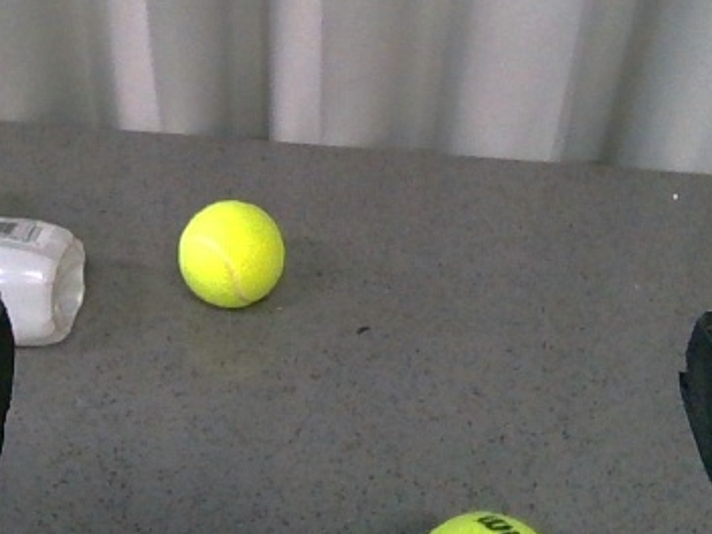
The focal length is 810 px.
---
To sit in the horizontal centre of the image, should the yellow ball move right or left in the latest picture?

Right

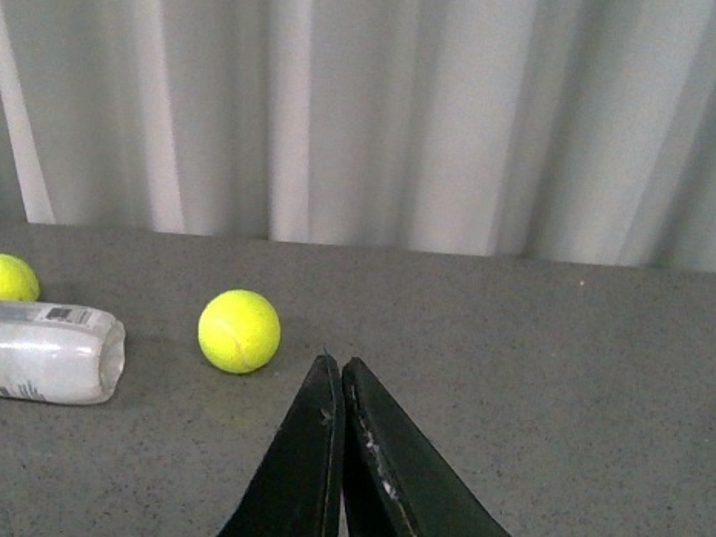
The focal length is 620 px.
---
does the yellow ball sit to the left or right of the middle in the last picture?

Left

